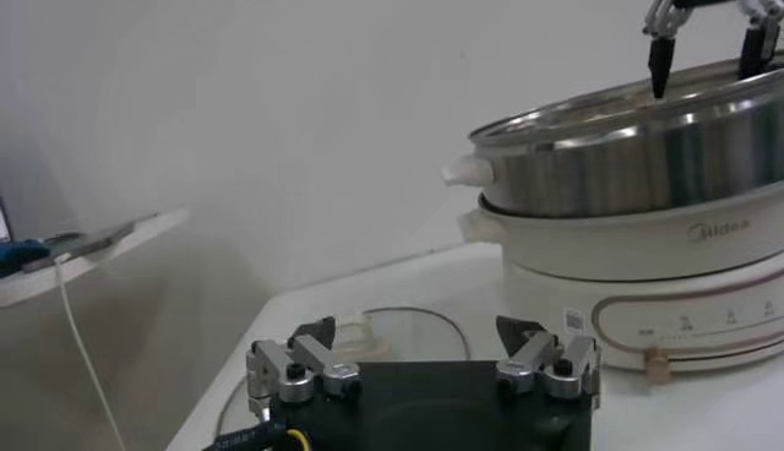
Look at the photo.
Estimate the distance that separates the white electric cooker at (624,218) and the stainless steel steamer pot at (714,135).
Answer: Roughly 7.3 cm
